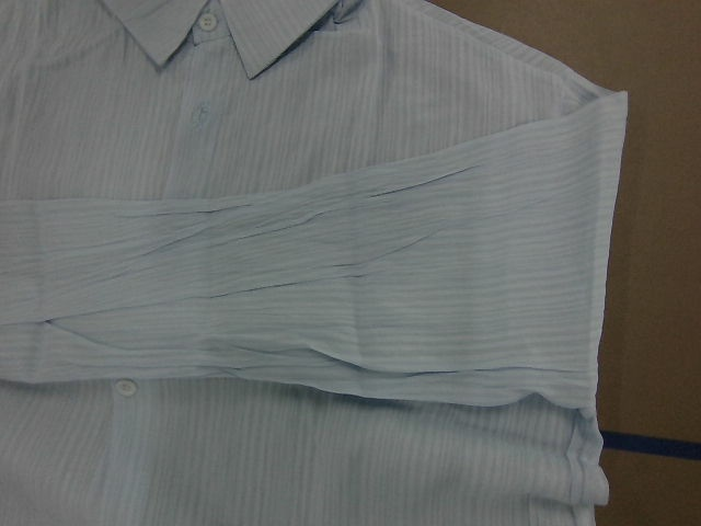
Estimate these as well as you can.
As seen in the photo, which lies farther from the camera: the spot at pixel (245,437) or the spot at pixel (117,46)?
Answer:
the spot at pixel (117,46)
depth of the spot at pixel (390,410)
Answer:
30.4 cm
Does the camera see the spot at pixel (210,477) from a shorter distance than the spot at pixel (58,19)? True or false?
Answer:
true
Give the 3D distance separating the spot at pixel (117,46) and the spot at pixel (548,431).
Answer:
38.3 cm
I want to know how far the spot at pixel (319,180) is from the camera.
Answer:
33.2 cm
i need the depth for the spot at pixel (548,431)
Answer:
29.4 cm
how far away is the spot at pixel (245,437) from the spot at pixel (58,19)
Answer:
32.7 cm
